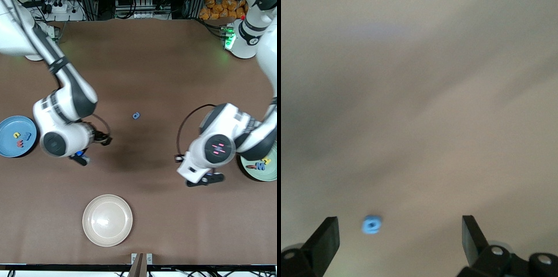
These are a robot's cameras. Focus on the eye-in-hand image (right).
Verify: width of the small blue letter at pixel x=371, y=225 > 0.015 m?

Yes.

What depth would a depth sensor at the camera report for the small blue letter at pixel x=371, y=225? Measure in m. No need to be exact. Leave out the unit.

0.34

